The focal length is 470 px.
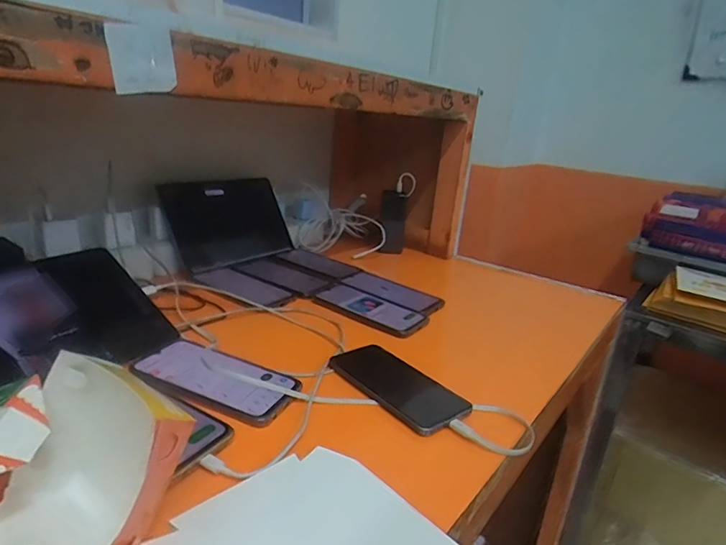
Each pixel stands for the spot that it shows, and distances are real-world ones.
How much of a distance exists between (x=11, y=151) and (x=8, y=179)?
1.53 inches

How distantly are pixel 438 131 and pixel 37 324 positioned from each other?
73.0 centimetres

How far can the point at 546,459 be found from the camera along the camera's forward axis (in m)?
0.935

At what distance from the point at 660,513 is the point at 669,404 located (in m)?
0.320

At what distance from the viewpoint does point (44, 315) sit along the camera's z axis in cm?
48.9

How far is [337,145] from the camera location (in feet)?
3.575

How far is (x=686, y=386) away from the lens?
1.190 metres

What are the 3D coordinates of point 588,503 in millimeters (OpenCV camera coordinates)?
(504, 516, 1060)

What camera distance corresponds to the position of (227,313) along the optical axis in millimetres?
649

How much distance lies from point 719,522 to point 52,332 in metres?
1.205

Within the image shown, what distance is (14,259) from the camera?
0.548m

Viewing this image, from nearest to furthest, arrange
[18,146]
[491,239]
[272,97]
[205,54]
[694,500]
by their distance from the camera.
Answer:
[205,54] < [272,97] < [18,146] < [694,500] < [491,239]

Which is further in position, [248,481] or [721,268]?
[721,268]

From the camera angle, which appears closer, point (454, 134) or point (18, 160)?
point (18, 160)

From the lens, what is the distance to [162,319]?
1.882ft

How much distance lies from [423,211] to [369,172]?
0.166 meters

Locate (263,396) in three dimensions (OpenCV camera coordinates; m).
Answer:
(-0.099, 0.124, 0.473)

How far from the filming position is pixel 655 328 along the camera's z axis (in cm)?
82.3

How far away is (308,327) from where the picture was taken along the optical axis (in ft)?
2.101

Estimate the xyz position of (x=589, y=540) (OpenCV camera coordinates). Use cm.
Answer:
(51.6, 60.9, 107.9)

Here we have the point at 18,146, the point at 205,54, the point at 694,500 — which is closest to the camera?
the point at 205,54

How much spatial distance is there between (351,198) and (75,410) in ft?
2.867

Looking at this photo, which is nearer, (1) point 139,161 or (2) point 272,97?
(2) point 272,97
